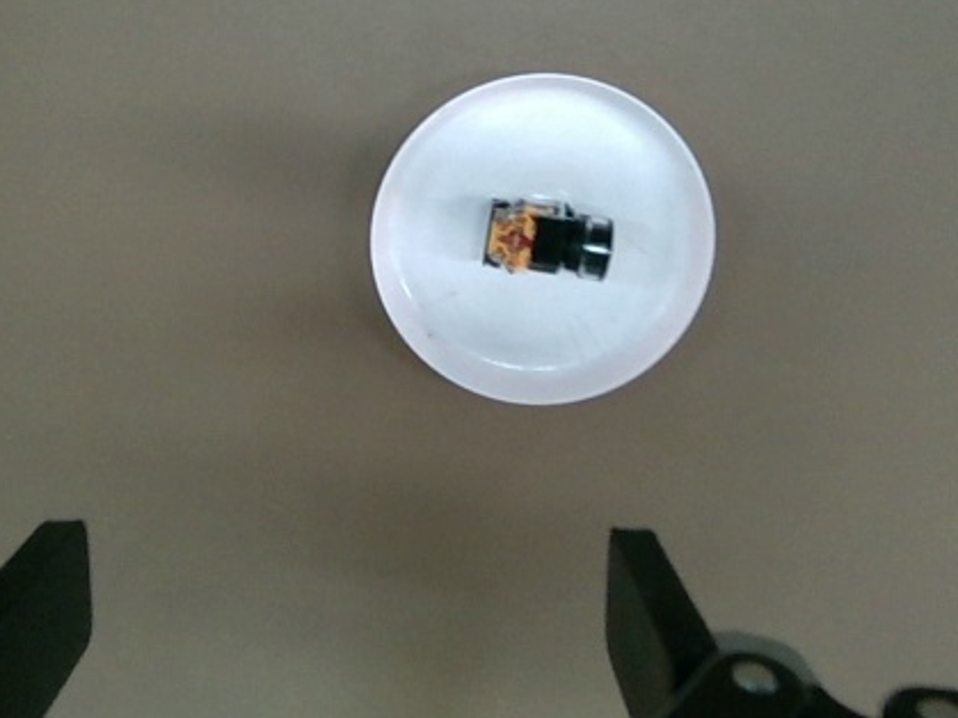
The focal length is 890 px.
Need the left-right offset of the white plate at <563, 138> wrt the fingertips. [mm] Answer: 94 mm to the right
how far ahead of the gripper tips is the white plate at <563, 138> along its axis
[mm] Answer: 322 mm
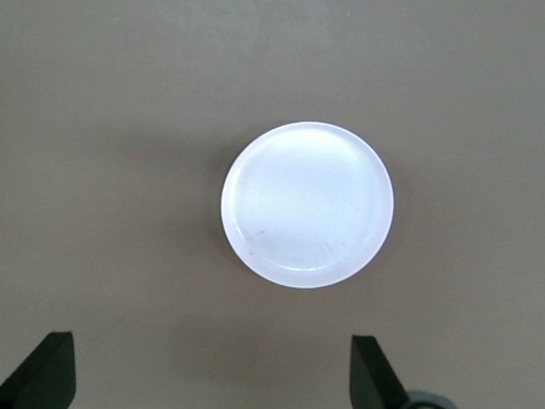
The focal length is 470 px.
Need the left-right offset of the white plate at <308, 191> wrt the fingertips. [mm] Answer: 80 mm to the right
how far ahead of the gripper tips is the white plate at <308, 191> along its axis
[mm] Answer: 353 mm
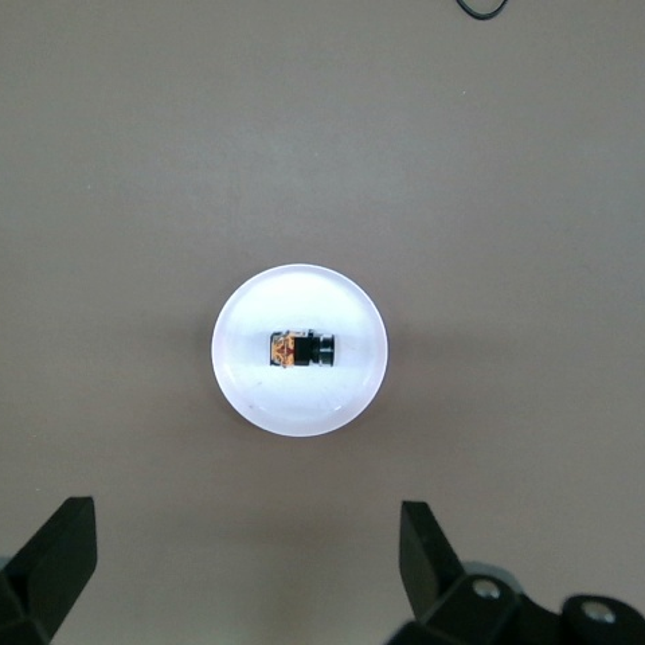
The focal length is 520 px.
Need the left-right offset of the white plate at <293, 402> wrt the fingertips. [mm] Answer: 22 mm to the right
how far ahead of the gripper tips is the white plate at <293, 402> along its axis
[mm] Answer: 399 mm
